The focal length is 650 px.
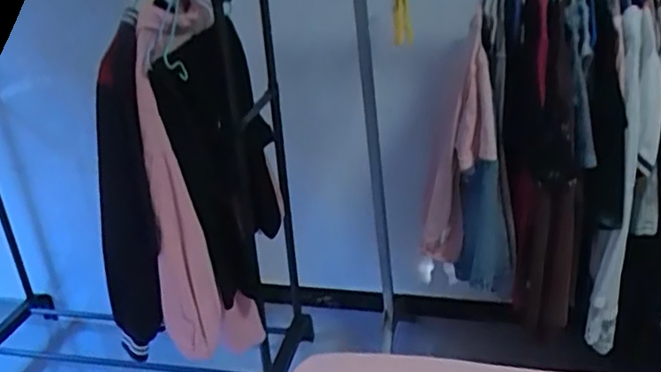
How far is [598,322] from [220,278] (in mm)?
830

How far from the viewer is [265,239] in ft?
5.808

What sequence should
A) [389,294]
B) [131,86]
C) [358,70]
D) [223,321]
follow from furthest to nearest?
[389,294] > [358,70] > [223,321] > [131,86]

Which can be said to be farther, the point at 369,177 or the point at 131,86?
the point at 369,177

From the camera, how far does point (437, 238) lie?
5.068ft

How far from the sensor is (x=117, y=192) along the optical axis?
49.16 inches

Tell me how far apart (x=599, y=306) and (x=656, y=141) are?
1.398 feet

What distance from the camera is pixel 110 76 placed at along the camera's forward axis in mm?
1197

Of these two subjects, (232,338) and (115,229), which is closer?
(115,229)

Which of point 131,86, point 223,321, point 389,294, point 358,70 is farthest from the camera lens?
point 389,294

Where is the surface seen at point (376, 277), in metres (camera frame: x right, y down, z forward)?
(0.136, 0.275, 1.953)

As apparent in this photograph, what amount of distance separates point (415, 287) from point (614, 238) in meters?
0.897

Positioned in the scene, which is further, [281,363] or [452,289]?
[452,289]

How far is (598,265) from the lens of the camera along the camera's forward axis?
4.529 ft

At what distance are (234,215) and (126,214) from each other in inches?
9.04

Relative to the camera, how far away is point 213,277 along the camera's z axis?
1.339 meters

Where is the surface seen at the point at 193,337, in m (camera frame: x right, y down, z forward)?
(-0.281, 0.309, 1.331)

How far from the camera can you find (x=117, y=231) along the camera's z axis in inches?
49.83

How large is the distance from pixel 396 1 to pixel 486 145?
15.69 inches

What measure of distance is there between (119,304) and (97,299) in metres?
1.001

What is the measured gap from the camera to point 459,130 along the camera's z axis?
136.3 cm

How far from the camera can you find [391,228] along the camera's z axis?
175.5 centimetres

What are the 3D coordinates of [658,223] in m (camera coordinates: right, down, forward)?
(0.653, 0.074, 1.304)
